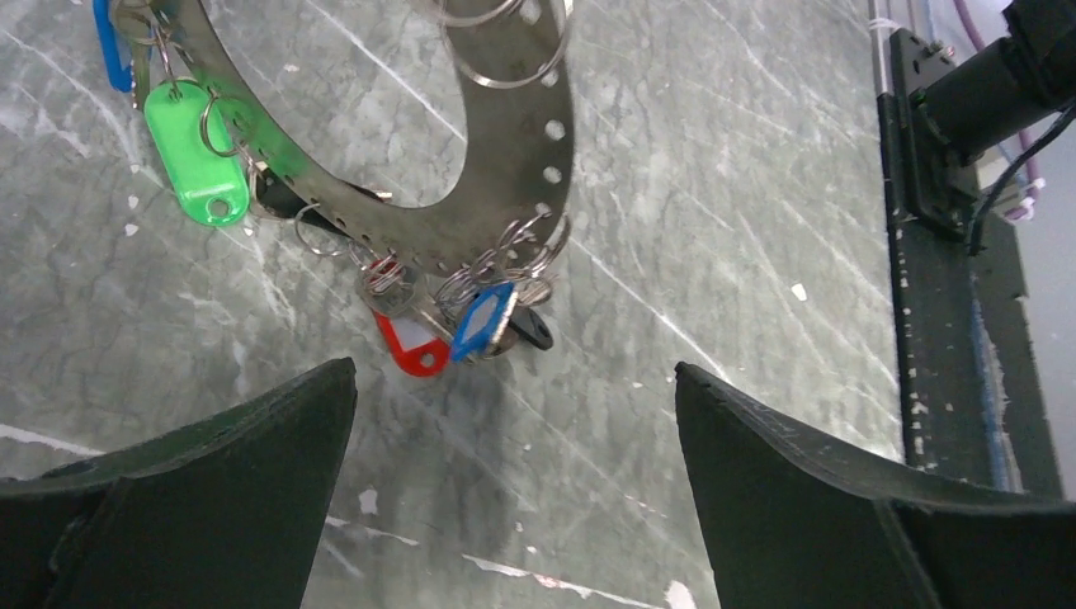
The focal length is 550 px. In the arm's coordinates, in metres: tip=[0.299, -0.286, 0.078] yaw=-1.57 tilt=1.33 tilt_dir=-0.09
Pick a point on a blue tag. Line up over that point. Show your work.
Blue tag: pixel (484, 324)
Spot straight below the gripper: (459, 421)
Offset right in the image: about -0.009 m (measured parallel to the ground, though from here the point appears right of the landing spot)
Offset up in the image: about 0.012 m
Image right, in the arm's axes = (cos(yaw), sin(yaw)) = (cos(-1.57), sin(-1.57)) = (0.001, -1.000)
Image up, in the arm's axes = (-sin(yaw), cos(yaw)) = (1.000, 0.001)
Move = offset right * image right + offset up * image up = -0.009 * (0.001, -1.000) + 0.012 * (1.000, 0.001) = (0.012, 0.009) m
Target = tip + move = (0.299, -0.286) + (0.012, 0.009) = (0.311, -0.277) m
Distance to move = sqrt(0.012^2 + 0.009^2) = 0.015 m
Lined up already (within 0.02 m)? 0.015 < 0.02, so yes
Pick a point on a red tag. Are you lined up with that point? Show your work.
Red tag: pixel (416, 348)
Spot straight below the gripper: (459, 421)
Offset right in the image: about -0.019 m
Offset up in the image: about 0.024 m
Image right, in the arm's axes = (cos(yaw), sin(yaw)) = (cos(-1.57), sin(-1.57)) = (0.001, -1.000)
Image up, in the arm's axes = (-sin(yaw), cos(yaw)) = (1.000, 0.001)
Move = offset right * image right + offset up * image up = -0.019 * (0.001, -1.000) + 0.024 * (1.000, 0.001) = (0.024, 0.019) m
Target = tip + move = (0.299, -0.286) + (0.024, 0.019) = (0.323, -0.267) m
Distance to move = sqrt(0.024^2 + 0.019^2) = 0.031 m
Lined up (within 0.02 m)? 0.031 >= 0.02, so no
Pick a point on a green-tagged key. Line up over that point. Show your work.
Green-tagged key: pixel (207, 176)
Spot straight below the gripper: (459, 421)
Offset right in the image: about -0.097 m
Offset up in the image: about 0.069 m
Image right, in the arm's axes = (cos(yaw), sin(yaw)) = (cos(-1.57), sin(-1.57)) = (0.001, -1.000)
Image up, in the arm's axes = (-sin(yaw), cos(yaw)) = (1.000, 0.001)
Move = offset right * image right + offset up * image up = -0.097 * (0.001, -1.000) + 0.069 * (1.000, 0.001) = (0.069, 0.097) m
Target = tip + move = (0.299, -0.286) + (0.069, 0.097) = (0.368, -0.189) m
Distance to move = sqrt(0.069^2 + 0.097^2) = 0.119 m
Lined up already (within 0.02 m)? 0.119 >= 0.02, so no
